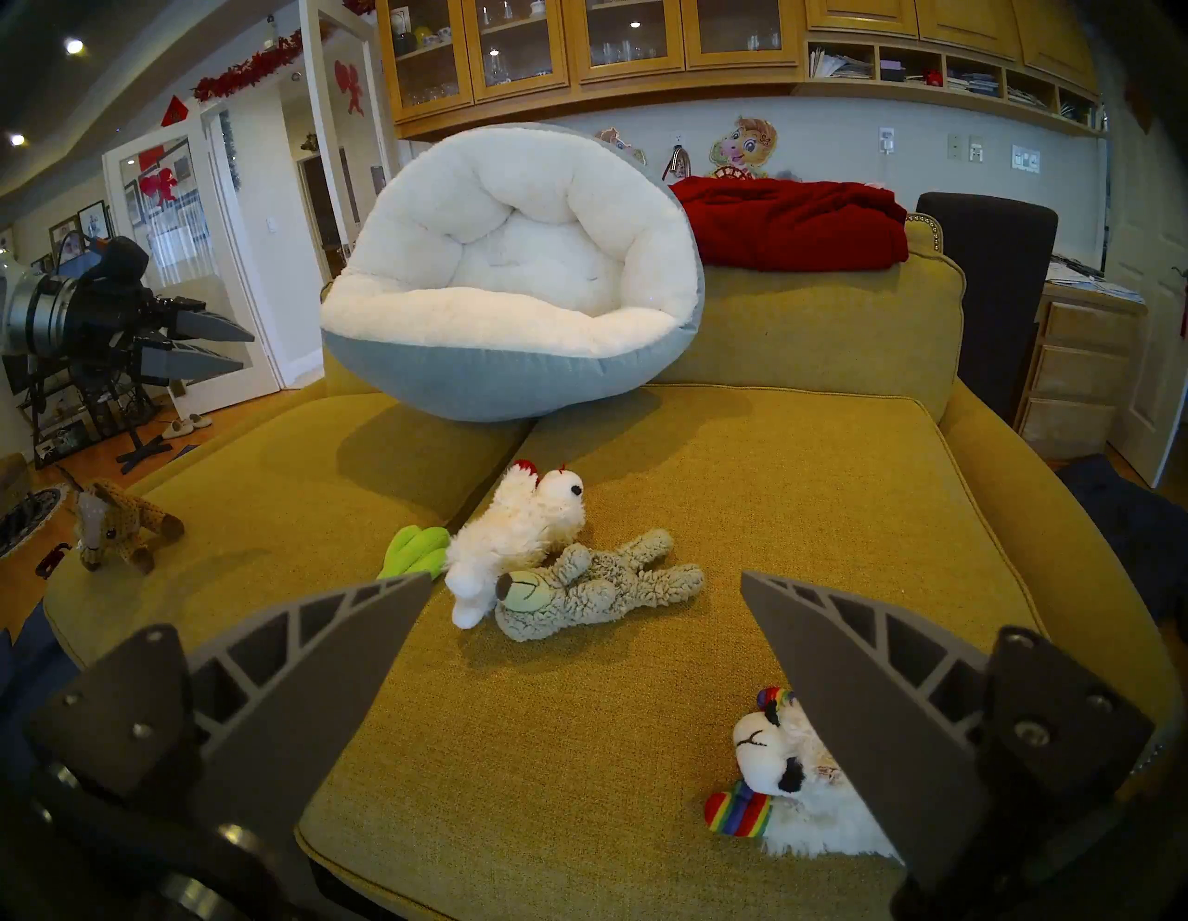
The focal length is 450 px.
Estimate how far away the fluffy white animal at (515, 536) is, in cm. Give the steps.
Actual span ≈ 15.7 cm
Opposite edges: (452, 614), (568, 471)
Span in the image = √((568 - 452)² + (614 - 471)²) = 184 px
Distance = focal length · actual span / span in the image = 450 · 15.7 / 184 = 38.4 cm
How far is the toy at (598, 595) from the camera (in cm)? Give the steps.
Actual span ≈ 5.3 cm
Opposite edges: (587, 548), (605, 622)
Span in the image = √((605 - 587)² + (622 - 548)²) = 76 px
Distance = focal length · actual span / span in the image = 450 · 5.3 / 76 = 31.4 cm
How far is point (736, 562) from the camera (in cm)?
36.9
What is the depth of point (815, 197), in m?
0.687
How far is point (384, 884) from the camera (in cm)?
23.0
